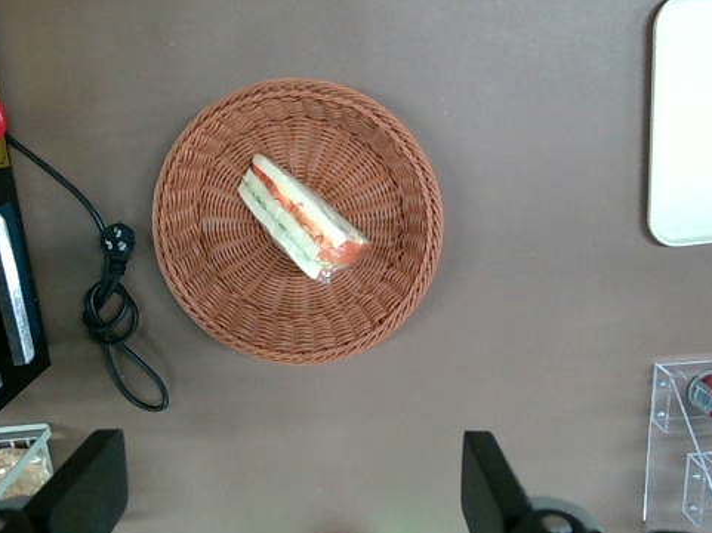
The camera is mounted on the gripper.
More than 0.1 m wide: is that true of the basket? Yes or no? yes
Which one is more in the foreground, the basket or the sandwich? the sandwich
